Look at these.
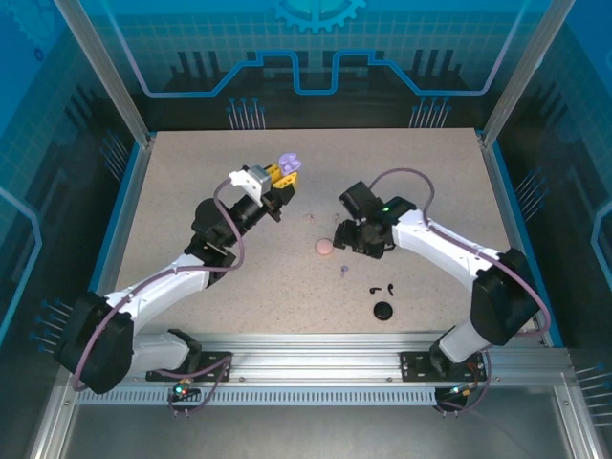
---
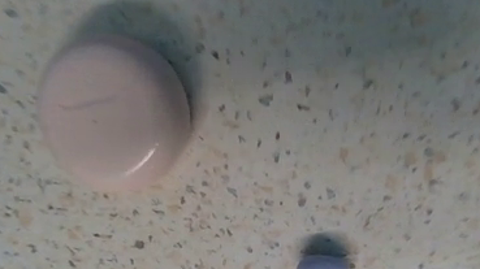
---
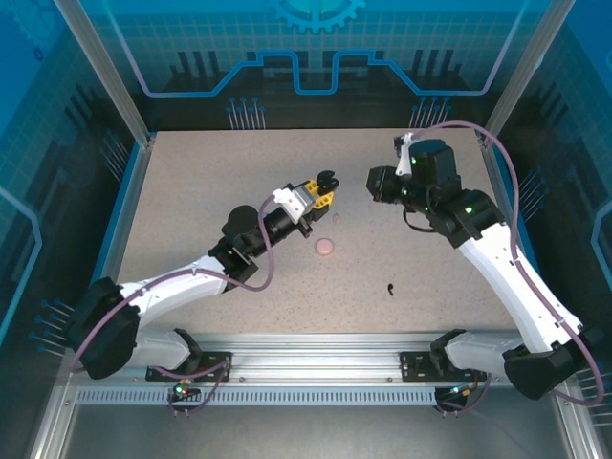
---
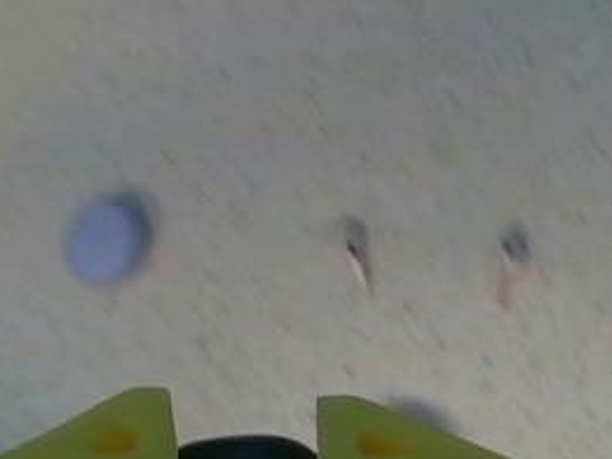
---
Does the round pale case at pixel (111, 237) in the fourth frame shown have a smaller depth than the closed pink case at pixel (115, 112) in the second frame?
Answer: no
